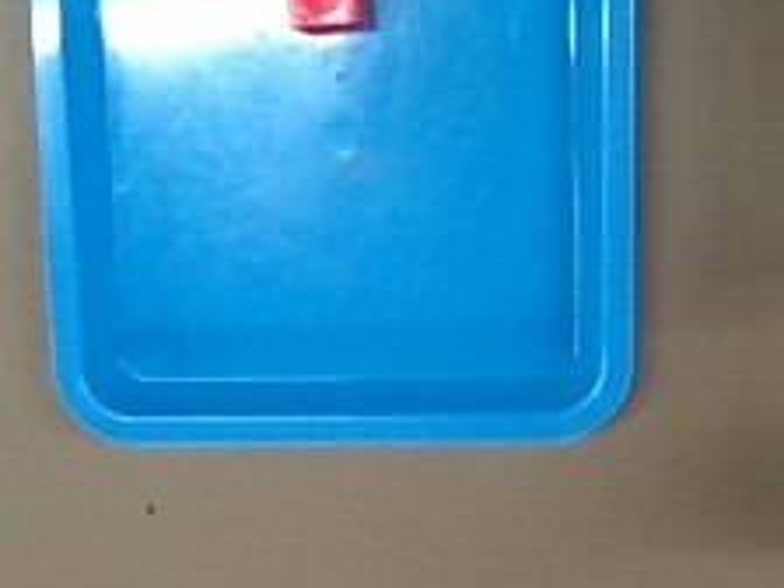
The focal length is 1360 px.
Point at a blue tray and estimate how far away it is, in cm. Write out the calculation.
Position in the image: (320, 232)
Edge pixels: (35, 59), (630, 54)
Size in pixels = √((630 - 35)² + (59 - 54)²) = 595 px
Physical size ≈ 26.3 cm
Depth = focal length × physical size / size in pixels = 1360 × 26.3 / 595 = 60.1 cm
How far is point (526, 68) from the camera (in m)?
0.618
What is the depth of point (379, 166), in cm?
62.7
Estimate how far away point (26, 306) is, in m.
0.642
